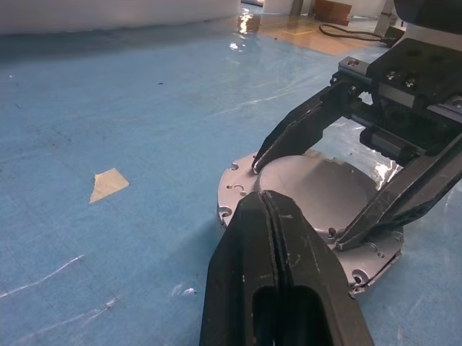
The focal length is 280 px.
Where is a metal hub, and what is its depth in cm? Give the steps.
Position in the image: (330, 190)
Edge pixels: (231, 167), (400, 252)
Span in the image = sqrt((400 - 231)^2 + (252 - 167)^2) = 189 px
Real span ≈ 9.1 cm
Distance = focal length * real span / span in the image = 280 * 9.1 / 189 = 13.5 cm
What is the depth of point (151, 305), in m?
0.13
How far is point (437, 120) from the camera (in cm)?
12.9
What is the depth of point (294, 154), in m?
0.16
